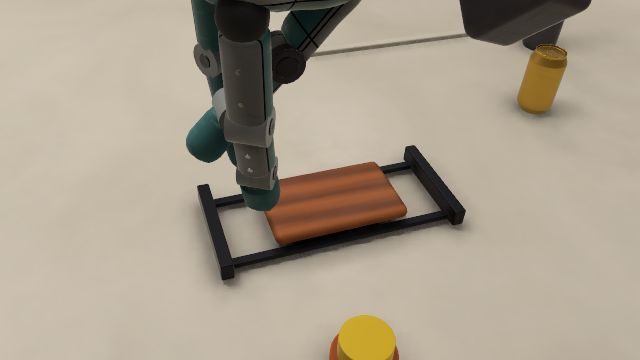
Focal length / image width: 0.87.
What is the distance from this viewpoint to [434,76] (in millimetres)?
1057

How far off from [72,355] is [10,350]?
0.07m

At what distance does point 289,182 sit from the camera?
752 mm

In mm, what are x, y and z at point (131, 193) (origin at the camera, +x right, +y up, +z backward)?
(-260, -19, -771)

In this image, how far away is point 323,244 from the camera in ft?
2.30

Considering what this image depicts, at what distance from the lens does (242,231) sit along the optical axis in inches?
28.62

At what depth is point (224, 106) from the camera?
211 mm

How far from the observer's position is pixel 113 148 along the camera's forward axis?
84.5cm

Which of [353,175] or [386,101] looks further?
[386,101]

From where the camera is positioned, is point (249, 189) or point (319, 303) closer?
point (249, 189)

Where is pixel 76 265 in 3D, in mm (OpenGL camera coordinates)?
(-292, -103, -671)

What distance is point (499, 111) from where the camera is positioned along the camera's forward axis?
975 millimetres

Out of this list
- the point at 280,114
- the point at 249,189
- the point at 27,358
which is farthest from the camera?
the point at 280,114

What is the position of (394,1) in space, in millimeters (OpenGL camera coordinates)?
(175, 419, -1315)

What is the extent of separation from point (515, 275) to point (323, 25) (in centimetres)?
57.6

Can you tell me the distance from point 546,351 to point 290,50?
0.54 meters

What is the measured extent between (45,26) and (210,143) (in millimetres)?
1093

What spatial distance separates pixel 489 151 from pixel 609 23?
0.64 m

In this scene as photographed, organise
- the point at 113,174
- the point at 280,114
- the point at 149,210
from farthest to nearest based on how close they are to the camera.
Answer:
the point at 280,114
the point at 113,174
the point at 149,210

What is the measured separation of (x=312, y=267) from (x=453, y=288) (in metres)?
0.17

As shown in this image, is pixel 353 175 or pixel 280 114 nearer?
pixel 353 175

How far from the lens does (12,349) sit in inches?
22.94

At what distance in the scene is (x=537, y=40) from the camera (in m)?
1.14
